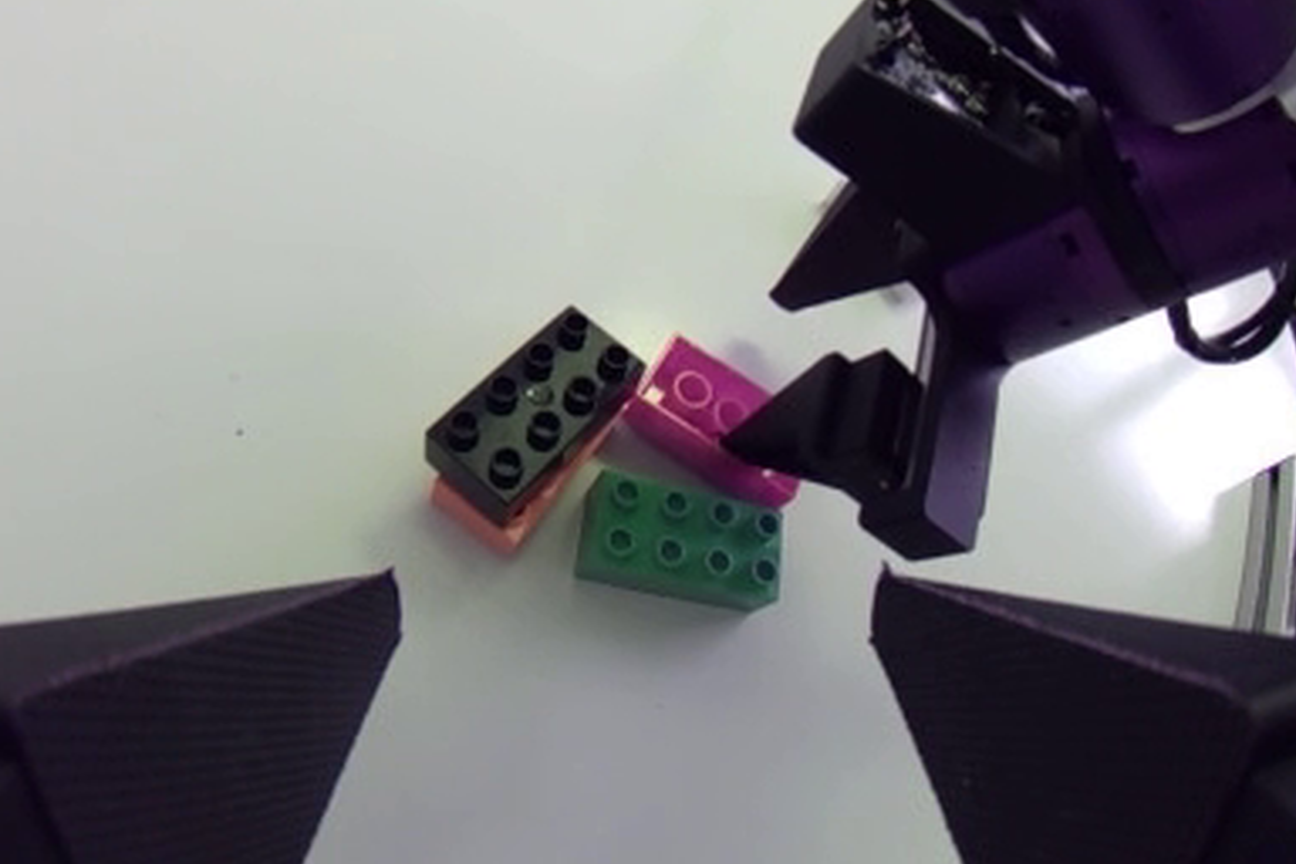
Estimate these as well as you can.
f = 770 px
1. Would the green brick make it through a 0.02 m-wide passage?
Nope.
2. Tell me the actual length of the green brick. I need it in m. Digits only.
0.065
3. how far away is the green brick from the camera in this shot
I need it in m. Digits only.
0.235
